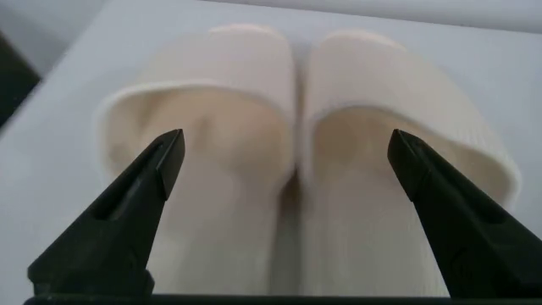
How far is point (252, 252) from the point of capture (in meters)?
0.174

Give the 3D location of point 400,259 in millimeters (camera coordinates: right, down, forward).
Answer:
(82, 67, 171)

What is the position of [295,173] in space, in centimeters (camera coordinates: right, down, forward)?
(2.0, 1.6, 21.0)

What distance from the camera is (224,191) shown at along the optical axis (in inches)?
7.96

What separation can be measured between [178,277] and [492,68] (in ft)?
1.099

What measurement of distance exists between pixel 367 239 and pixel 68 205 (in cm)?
20.7

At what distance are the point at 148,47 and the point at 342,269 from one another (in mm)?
273

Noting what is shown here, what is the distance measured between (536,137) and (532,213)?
3.30 inches

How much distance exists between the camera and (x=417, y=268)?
16.7 cm

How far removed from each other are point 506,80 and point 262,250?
288mm

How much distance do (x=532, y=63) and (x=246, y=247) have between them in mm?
328

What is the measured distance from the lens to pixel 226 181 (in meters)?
0.207

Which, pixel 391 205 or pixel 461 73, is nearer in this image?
pixel 391 205

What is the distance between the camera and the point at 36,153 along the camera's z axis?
0.738ft

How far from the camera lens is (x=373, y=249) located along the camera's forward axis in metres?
0.175

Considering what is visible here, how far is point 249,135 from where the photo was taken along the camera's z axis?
22.8cm

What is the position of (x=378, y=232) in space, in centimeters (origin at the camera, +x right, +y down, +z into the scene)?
(7.2, 5.3, 18.2)

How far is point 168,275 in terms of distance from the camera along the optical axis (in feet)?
0.542

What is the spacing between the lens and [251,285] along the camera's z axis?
0.531ft

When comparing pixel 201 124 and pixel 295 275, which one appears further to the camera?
pixel 201 124
